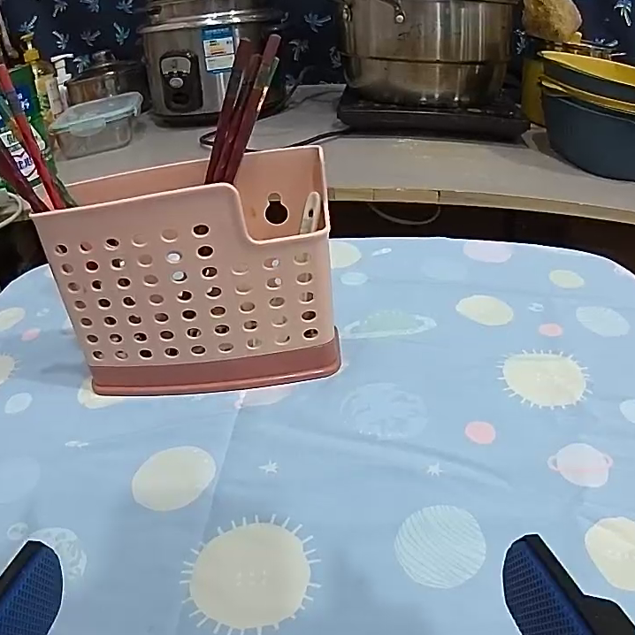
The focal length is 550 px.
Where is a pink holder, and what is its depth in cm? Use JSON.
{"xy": [189, 285], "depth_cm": 33.2}
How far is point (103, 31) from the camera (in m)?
1.003
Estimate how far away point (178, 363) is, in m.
0.371
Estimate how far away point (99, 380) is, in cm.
39.1
